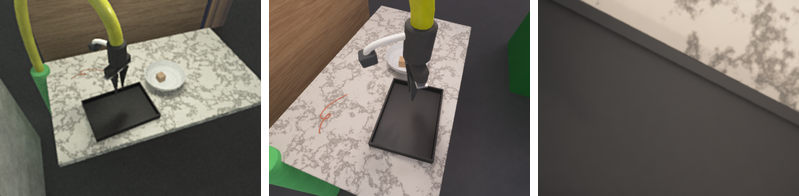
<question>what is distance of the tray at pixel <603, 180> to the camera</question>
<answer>The tray at pixel <603, 180> lies at roughly 10.7 inches from the camera.</answer>
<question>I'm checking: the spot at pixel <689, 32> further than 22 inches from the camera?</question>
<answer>No.</answer>
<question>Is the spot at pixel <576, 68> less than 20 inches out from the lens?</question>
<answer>Yes.</answer>
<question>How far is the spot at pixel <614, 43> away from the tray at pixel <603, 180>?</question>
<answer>The segment joining the spot at pixel <614, 43> and the tray at pixel <603, 180> has a length of 3.3 inches.</answer>
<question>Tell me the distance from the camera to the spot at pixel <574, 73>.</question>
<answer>The z-distance from the camera to the spot at pixel <574, 73> is 10.2 inches.</answer>
